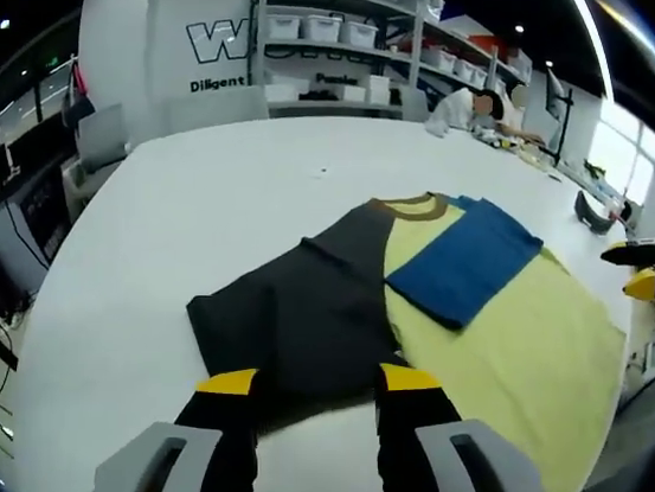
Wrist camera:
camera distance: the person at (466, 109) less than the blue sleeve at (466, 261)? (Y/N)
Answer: N
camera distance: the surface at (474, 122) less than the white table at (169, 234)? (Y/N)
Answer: N
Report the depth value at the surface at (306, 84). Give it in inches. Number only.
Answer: 77.8
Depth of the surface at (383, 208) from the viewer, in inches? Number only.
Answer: 13.2
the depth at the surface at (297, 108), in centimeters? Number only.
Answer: 216.5
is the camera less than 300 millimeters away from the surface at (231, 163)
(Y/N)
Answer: N
